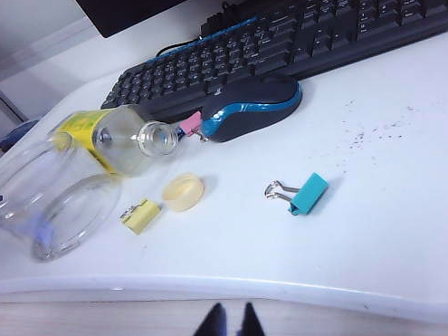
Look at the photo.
Prompt: which way to nudge the arm for the black keyboard at column 298, row 27, left or right
Response: right

Prompt: which way to nudge the arm for the teal clip at column 305, row 195, left or right
Response: right

Prompt: which way to nudge the arm for the pale yellow disc at column 184, row 191, left or right
Response: left

Prompt: Along the approach direction, how far must the gripper still advance to reach the pale yellow disc at column 184, row 191, in cm?
Response: approximately 19.0cm

Prompt: Estimate how far from the lens the teal clip at column 305, row 195 is. Measure in cm.
Response: approximately 24.7cm

